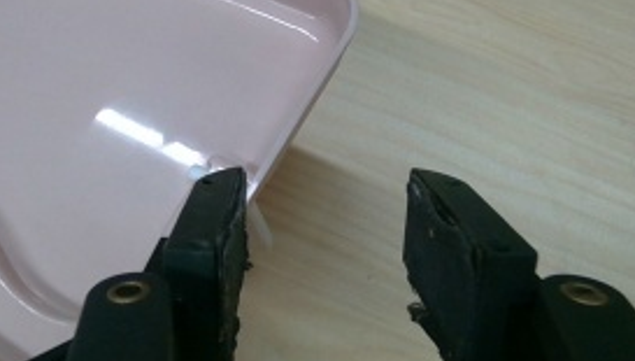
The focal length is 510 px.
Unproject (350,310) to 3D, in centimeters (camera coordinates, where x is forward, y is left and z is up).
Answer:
(23.3, -1.4, -6.0)

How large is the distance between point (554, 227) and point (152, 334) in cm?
21.6

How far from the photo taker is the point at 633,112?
9.70 inches

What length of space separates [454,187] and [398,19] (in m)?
0.194

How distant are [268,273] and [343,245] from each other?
0.038 metres

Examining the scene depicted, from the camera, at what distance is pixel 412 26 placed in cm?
26.7

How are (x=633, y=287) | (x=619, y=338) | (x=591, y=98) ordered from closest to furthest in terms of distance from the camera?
(x=619, y=338) → (x=633, y=287) → (x=591, y=98)

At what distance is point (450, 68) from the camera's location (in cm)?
25.9

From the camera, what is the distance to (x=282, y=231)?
0.245 m

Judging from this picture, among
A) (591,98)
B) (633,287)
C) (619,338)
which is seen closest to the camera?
(619,338)

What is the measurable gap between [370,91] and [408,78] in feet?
0.066

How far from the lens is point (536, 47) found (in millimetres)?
258

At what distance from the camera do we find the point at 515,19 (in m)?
0.263

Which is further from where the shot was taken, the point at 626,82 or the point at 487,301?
the point at 626,82

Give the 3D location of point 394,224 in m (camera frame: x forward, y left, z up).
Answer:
(0.242, -0.036, -0.021)

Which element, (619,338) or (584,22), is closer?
(619,338)

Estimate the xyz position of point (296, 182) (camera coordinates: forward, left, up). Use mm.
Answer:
(250, 11, -1)

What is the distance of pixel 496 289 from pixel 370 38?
0.212 metres

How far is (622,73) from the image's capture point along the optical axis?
0.251 m

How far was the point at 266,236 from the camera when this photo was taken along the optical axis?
9.33 inches

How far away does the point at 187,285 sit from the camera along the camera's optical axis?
0.239ft

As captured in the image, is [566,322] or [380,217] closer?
[566,322]

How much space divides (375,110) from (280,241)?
8.1 cm
